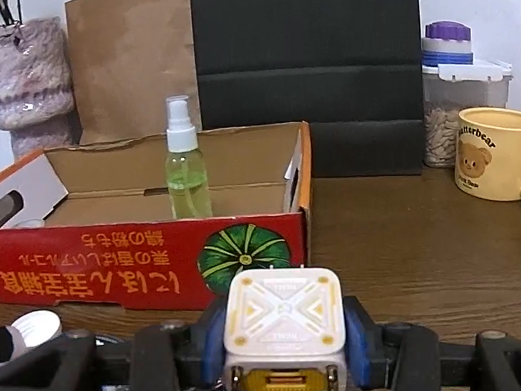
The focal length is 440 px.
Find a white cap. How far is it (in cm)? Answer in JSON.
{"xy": [182, 136], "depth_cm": 31.6}
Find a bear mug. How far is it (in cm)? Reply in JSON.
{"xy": [504, 146], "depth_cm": 38.0}
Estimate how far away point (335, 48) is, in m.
0.45
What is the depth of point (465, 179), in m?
0.42
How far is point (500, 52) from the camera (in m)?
0.53
